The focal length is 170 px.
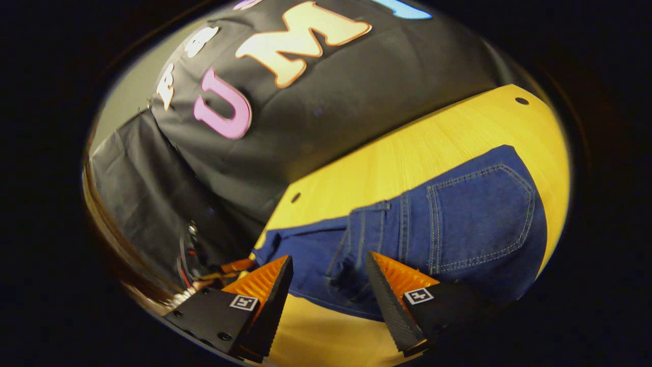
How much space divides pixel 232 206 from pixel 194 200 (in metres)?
0.226

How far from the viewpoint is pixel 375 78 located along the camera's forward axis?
318mm

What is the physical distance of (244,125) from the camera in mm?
498

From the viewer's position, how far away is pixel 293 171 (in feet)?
1.983

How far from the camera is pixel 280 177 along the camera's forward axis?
0.638 metres

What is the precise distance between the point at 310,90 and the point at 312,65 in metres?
0.089

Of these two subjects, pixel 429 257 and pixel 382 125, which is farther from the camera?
pixel 382 125

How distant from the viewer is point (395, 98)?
1.125 ft

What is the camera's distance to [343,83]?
35.0 cm

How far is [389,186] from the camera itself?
0.303 m

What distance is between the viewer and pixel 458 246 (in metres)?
0.114

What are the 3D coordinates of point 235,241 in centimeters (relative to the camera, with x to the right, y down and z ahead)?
(-46.9, 31.6, 72.3)

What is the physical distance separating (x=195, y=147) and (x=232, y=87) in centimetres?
40.4

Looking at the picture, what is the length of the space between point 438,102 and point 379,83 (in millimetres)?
174

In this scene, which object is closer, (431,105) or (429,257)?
(429,257)

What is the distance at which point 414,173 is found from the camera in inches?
10.90

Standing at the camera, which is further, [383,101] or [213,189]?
[213,189]

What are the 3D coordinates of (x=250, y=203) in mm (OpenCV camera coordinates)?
(-377, 89, 773)

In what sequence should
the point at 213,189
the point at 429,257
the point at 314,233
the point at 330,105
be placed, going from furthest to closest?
1. the point at 213,189
2. the point at 330,105
3. the point at 314,233
4. the point at 429,257

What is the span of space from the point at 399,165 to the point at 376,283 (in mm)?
291

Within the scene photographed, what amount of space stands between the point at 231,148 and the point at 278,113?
0.277 m

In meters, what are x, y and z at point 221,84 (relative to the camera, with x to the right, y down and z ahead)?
(-0.374, -0.423, 0.389)

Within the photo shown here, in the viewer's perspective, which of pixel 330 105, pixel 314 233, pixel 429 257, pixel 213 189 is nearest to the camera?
pixel 429 257
